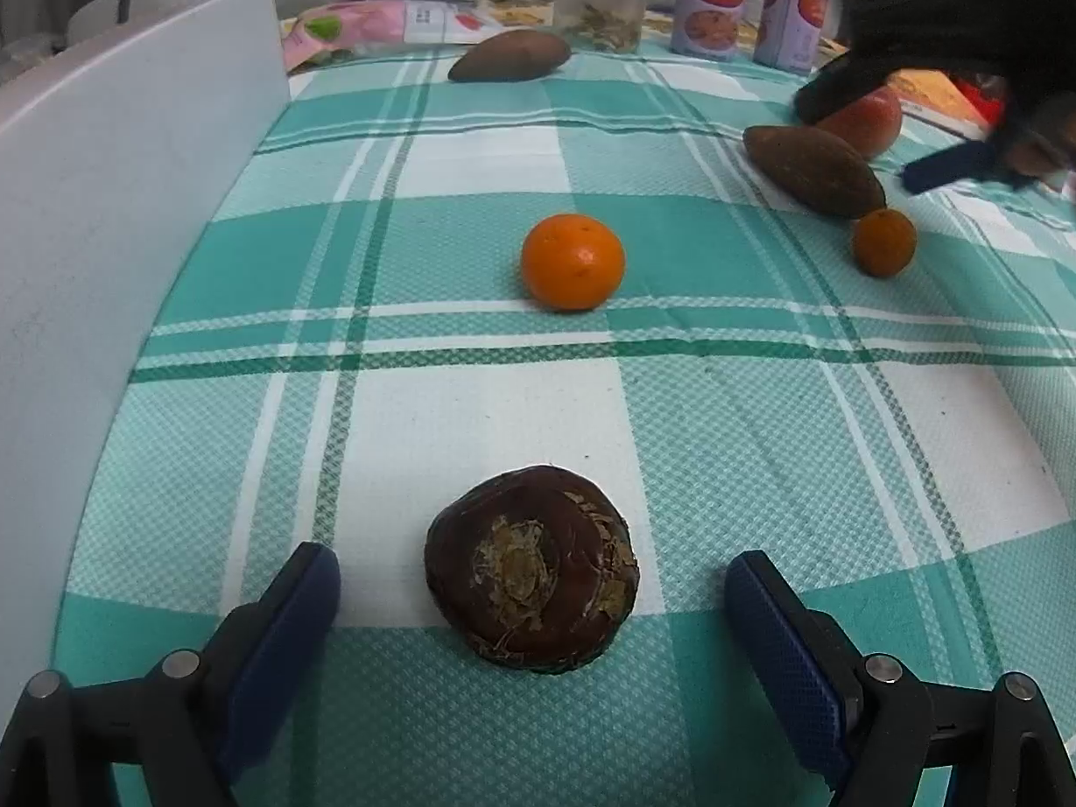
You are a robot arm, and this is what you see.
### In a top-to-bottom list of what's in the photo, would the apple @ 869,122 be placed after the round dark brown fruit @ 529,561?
no

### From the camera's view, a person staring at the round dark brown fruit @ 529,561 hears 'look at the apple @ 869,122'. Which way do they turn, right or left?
right

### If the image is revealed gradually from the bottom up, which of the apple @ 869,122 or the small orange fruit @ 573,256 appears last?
the apple

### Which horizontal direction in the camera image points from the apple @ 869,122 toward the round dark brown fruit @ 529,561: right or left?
left

